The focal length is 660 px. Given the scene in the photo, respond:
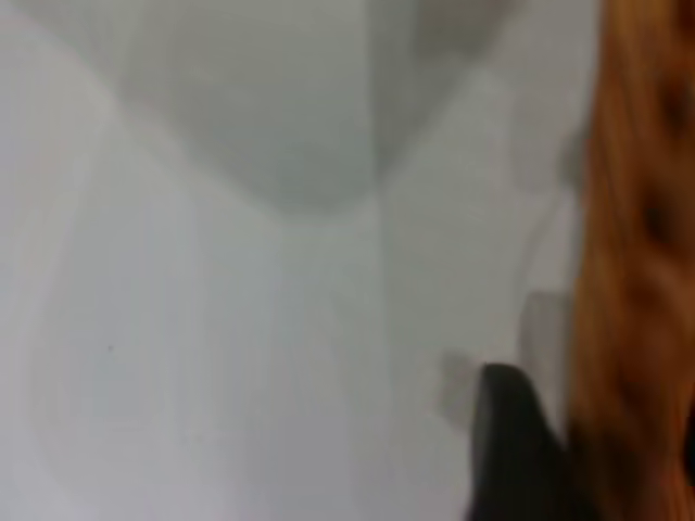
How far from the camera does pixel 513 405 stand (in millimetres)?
112

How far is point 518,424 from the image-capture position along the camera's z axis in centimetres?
10.6

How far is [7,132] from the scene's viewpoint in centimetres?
28.8

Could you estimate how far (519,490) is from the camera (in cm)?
8.9

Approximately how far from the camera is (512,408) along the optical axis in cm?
11.1

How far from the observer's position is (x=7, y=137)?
0.946ft

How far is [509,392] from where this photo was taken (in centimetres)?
11.9
